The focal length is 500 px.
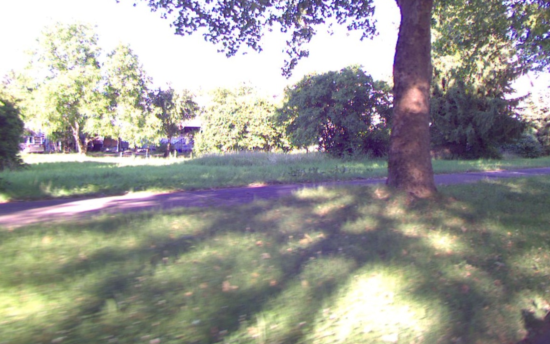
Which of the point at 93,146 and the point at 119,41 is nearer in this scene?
the point at 119,41

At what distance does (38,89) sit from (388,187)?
4278cm

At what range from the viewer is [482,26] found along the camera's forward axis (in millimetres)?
24512

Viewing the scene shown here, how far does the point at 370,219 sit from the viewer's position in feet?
26.0

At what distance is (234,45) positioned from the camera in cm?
1600

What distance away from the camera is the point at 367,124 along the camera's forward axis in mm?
34825

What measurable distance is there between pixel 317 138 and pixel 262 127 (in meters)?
16.7

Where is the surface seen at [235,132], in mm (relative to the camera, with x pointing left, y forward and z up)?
(4021, 49648, 3870)

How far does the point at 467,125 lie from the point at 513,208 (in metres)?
37.2

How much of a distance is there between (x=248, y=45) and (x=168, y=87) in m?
37.3

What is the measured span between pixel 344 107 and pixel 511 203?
2709 centimetres

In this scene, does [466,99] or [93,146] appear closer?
[466,99]

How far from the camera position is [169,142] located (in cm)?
6397

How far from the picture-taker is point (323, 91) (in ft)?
114

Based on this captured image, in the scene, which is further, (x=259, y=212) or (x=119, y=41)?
(x=119, y=41)

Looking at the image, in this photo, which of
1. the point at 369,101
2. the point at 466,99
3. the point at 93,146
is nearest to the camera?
the point at 369,101

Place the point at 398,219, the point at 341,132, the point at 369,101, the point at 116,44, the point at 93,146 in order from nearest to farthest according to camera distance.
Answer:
the point at 398,219 < the point at 341,132 < the point at 369,101 < the point at 116,44 < the point at 93,146

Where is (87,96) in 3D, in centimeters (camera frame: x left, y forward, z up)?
(1749, 4471, 672)

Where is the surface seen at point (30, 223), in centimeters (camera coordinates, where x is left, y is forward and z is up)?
(323, 636, -66)

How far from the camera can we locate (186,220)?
7.30 m

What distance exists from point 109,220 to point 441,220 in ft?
16.6

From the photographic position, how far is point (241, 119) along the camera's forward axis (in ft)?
165

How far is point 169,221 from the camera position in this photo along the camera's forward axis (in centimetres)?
698
